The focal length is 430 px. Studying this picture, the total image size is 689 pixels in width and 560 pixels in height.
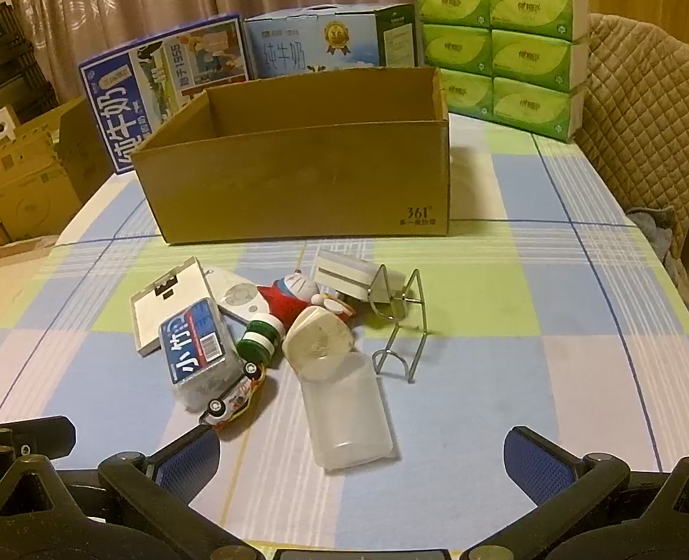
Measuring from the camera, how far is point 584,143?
2.514 ft

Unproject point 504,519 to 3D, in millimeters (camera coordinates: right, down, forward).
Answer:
(96, 142, 224)

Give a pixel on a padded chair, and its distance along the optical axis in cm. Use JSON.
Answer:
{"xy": [651, 118], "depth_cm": 70.2}

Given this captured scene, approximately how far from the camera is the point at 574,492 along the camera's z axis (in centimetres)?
6.7

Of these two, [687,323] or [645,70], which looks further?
[645,70]

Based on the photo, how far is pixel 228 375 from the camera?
325 mm

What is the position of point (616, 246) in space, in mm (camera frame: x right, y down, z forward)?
(302, -44, 424)

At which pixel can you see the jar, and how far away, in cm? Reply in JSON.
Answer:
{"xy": [345, 412], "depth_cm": 30.5}

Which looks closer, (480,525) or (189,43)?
(480,525)

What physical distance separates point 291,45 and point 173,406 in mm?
613

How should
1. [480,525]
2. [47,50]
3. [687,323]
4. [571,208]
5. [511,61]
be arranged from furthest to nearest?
[47,50], [511,61], [571,208], [687,323], [480,525]

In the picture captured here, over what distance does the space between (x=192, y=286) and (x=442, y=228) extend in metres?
0.265

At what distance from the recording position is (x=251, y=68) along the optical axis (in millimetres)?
688

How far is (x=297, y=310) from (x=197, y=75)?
0.517m

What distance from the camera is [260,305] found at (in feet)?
1.298

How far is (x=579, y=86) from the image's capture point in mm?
585

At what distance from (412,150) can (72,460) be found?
412mm

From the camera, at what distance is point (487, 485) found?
24.5 cm

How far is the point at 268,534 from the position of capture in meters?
0.238
